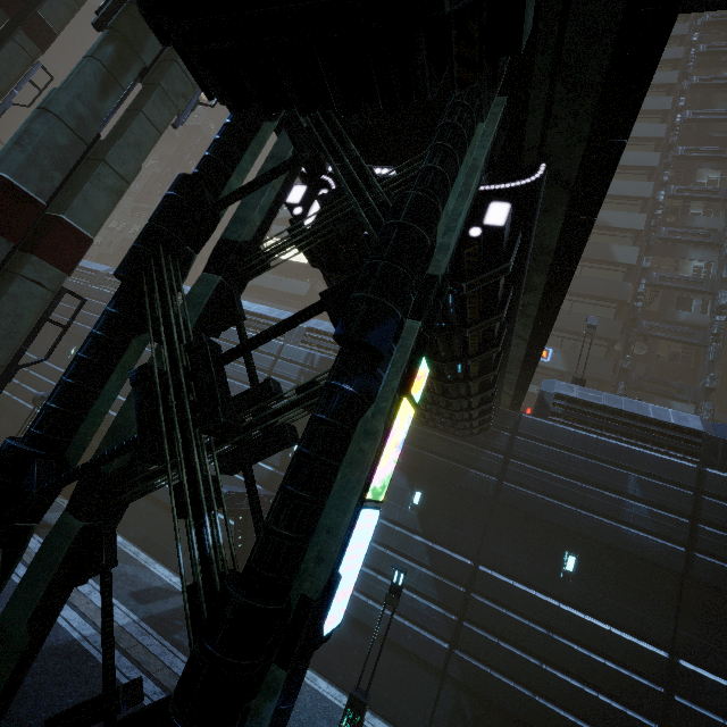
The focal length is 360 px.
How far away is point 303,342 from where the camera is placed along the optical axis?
784 inches

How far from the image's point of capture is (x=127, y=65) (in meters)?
8.96

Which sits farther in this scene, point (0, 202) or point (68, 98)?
point (68, 98)

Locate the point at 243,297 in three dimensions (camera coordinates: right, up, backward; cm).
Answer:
(-1235, 685, -3747)

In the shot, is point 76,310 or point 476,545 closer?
point 76,310

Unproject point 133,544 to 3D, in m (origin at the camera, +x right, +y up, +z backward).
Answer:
(-11.24, -8.86, -17.77)

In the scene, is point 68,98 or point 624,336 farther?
point 624,336

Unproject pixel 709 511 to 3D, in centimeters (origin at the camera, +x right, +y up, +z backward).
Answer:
(1146, -491, -1204)

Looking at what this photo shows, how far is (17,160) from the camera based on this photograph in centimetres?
763

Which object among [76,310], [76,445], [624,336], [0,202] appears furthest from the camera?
[624,336]

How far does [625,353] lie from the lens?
24609 mm

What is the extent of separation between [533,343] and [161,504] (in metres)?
18.6

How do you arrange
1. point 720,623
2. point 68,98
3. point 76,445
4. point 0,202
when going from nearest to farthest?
point 76,445, point 0,202, point 68,98, point 720,623

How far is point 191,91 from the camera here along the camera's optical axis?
1047 cm

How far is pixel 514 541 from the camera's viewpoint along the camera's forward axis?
13.5 meters

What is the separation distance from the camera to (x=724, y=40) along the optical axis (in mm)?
33594

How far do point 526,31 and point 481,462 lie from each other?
14.0m

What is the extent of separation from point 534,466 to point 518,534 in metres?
2.60

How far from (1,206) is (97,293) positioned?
21325 mm

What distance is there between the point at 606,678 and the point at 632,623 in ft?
6.13

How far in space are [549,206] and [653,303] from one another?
28.8m

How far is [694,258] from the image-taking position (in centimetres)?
2727

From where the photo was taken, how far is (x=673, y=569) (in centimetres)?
1178
